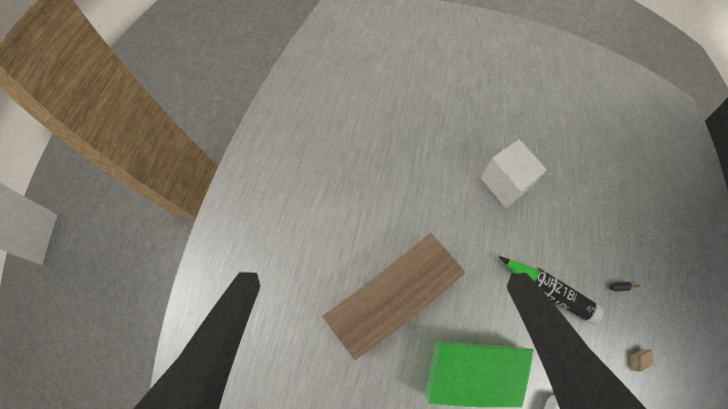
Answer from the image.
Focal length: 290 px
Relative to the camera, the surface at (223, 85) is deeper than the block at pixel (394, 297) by 1447 mm.
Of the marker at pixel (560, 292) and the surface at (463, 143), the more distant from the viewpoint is the surface at (463, 143).
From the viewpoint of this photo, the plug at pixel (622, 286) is 190 mm away.
